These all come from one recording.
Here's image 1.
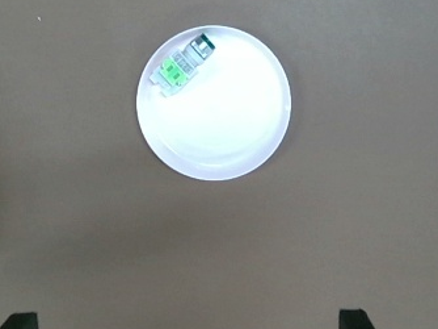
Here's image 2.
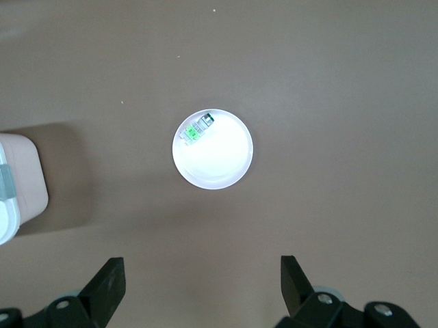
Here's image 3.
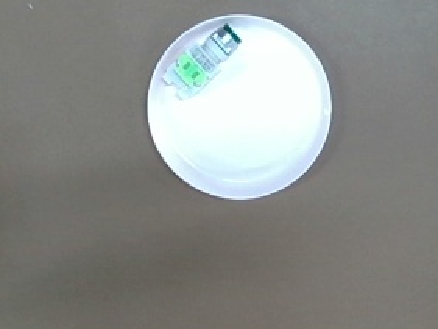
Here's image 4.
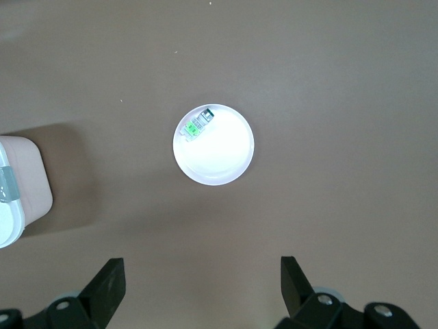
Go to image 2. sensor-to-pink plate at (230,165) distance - 62.3 cm.
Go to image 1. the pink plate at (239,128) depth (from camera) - 62.2 cm.
